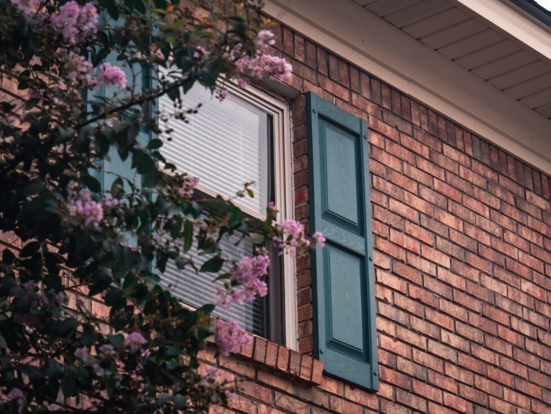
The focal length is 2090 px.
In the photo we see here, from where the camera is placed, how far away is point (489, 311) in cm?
1203

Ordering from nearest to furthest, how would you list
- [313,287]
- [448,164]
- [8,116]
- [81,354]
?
[81,354]
[8,116]
[313,287]
[448,164]

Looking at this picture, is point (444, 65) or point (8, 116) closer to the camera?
point (8, 116)

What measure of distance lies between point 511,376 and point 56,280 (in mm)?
6085

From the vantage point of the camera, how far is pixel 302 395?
973 centimetres

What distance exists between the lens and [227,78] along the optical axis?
6.15 m

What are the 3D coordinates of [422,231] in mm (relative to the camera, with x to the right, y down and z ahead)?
(821, 134, 11678)

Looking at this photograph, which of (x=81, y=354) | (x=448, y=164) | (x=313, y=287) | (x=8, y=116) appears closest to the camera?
(x=81, y=354)

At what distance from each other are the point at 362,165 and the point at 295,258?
2.98 ft

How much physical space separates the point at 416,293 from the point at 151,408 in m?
5.68

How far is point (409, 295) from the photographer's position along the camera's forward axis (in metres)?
11.2

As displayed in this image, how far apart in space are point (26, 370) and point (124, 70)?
3.95 m

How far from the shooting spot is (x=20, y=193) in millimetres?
5784

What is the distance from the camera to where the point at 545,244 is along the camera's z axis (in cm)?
1326

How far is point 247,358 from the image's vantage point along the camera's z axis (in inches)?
366

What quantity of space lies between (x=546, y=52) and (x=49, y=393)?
6834mm

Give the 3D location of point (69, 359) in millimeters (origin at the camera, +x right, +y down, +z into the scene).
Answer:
(-628, 466, 6385)

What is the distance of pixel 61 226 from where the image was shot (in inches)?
221

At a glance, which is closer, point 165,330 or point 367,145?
point 165,330

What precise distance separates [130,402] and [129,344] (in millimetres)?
165

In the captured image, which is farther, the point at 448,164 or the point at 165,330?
the point at 448,164

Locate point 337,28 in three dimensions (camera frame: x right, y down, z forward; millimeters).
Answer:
(348, -993, 11670)

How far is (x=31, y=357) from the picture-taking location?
7824 mm
